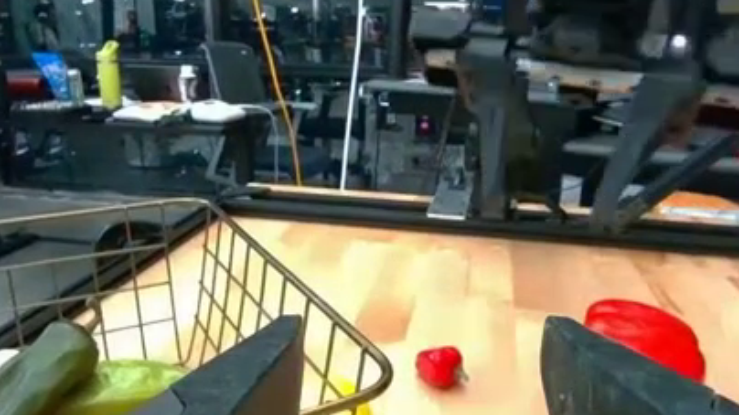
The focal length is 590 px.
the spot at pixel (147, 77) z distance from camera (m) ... 2.3
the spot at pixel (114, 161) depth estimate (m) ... 3.5
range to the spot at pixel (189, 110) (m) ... 2.1
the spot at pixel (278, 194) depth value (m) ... 0.9
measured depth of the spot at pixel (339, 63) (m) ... 3.4
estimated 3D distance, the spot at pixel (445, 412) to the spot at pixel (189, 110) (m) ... 1.9
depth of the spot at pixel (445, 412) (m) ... 0.4
